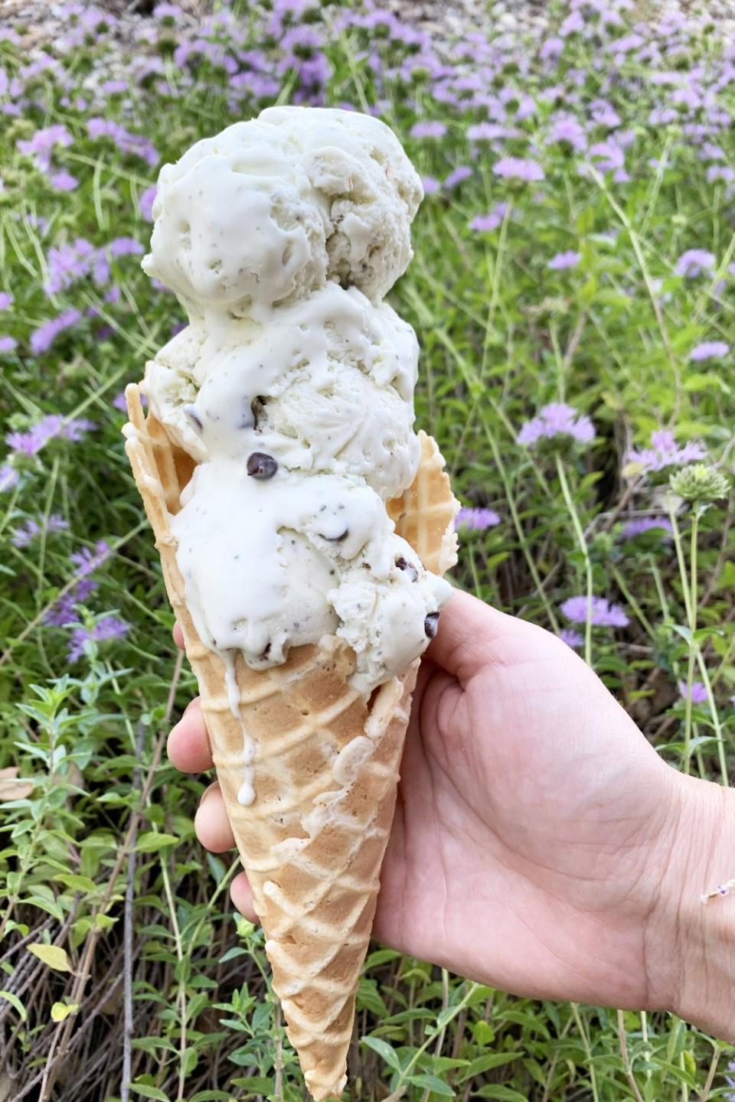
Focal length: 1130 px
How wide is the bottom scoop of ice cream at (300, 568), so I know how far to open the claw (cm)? 6.4
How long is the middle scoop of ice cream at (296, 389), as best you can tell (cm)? 6.1
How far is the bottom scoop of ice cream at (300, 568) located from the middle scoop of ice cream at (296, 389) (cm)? 4.1
